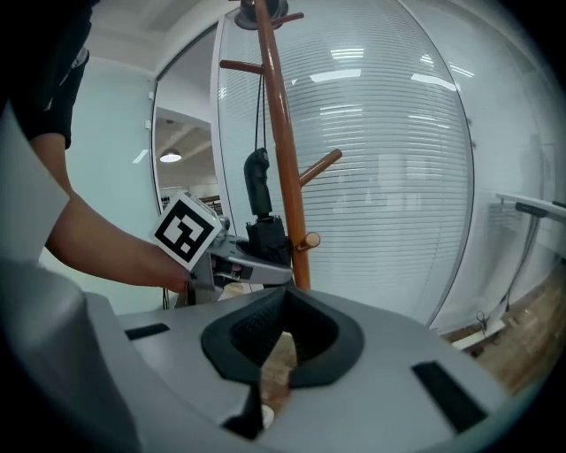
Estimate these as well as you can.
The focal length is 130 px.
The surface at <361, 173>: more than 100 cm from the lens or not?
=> no
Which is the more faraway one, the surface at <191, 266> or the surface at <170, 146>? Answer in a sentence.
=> The surface at <170, 146> is more distant.
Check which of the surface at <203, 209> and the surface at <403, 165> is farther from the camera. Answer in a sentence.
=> I think the surface at <403, 165>.
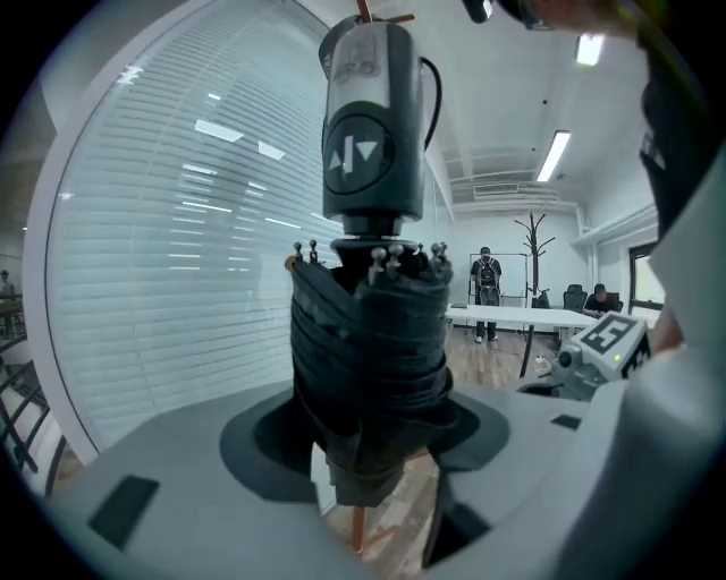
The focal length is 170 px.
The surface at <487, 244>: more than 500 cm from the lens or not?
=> no
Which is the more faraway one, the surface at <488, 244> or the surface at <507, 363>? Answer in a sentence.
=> The surface at <488, 244> is more distant.
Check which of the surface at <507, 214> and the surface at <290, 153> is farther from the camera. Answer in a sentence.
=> I think the surface at <507, 214>.
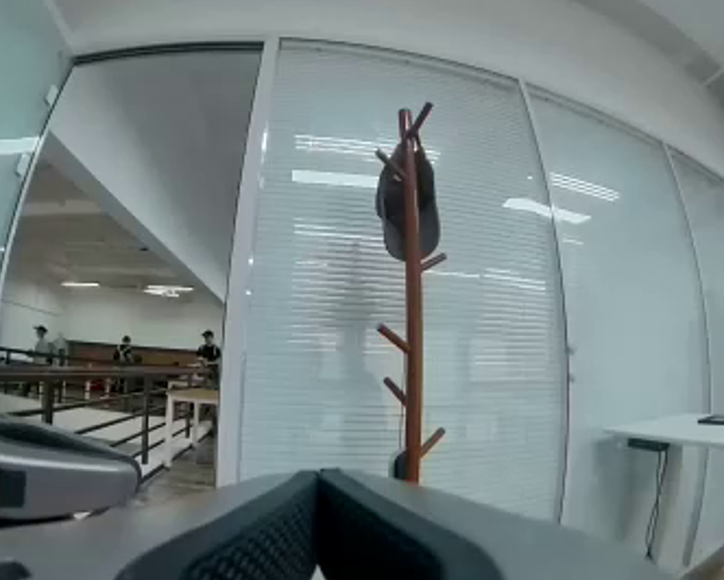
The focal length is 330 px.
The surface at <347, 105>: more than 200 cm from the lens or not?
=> no
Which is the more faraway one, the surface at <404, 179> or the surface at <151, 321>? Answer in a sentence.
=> The surface at <151, 321> is more distant.
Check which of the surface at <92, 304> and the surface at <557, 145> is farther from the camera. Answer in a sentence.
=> I think the surface at <92, 304>.
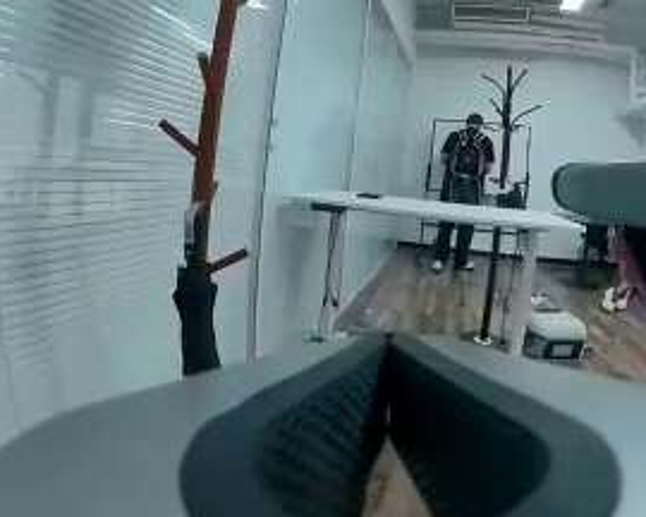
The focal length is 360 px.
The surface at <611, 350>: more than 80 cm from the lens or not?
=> yes
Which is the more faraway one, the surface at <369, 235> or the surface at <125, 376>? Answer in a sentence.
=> The surface at <369, 235> is more distant.
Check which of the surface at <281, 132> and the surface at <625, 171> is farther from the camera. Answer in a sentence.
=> I think the surface at <281, 132>.
